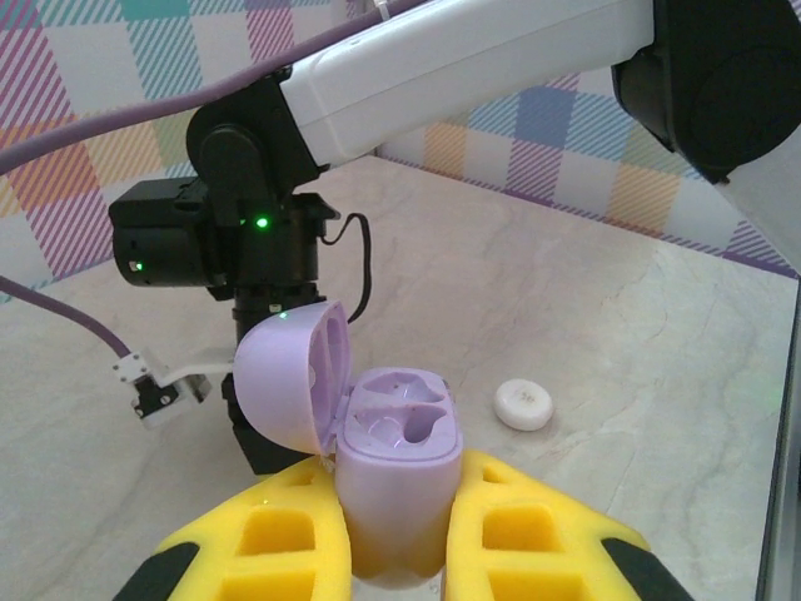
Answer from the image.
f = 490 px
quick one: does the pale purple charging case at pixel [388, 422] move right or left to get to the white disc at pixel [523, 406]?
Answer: Right
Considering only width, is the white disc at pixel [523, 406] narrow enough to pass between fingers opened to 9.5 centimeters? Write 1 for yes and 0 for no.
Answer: 1
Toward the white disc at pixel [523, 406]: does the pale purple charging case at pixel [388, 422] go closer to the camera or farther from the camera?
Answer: Farther
